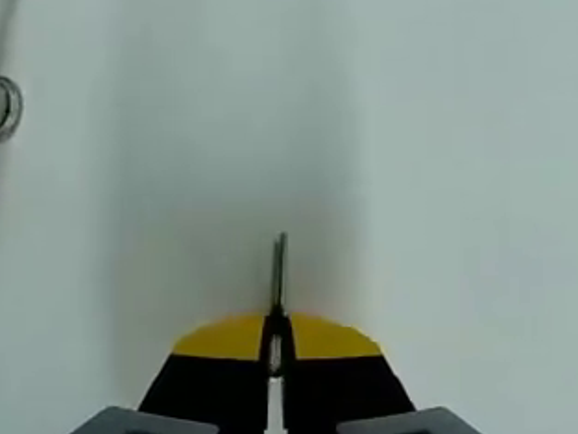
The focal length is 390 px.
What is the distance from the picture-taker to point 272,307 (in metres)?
0.132

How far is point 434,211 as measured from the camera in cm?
14.1

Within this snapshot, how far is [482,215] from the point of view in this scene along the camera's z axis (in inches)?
5.66

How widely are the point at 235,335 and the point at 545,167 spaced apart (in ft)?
0.472

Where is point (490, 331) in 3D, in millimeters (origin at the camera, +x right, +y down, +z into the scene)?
(83, 50, 145)

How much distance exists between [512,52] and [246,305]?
0.502ft

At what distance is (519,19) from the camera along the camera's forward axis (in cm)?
14.7

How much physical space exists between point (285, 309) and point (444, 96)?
0.099 m

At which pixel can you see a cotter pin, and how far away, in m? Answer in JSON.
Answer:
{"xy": [279, 272], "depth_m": 0.133}

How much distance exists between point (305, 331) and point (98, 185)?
8.4 centimetres

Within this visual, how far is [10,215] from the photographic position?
4.77 inches

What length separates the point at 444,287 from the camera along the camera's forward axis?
142 mm

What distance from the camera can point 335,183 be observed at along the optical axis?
13.6 centimetres

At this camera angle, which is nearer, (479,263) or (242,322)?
(242,322)

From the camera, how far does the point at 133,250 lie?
0.128 meters

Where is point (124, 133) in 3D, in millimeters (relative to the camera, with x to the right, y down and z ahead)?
(-57, -28, 127)

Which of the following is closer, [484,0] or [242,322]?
[242,322]

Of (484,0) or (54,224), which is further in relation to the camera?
(484,0)
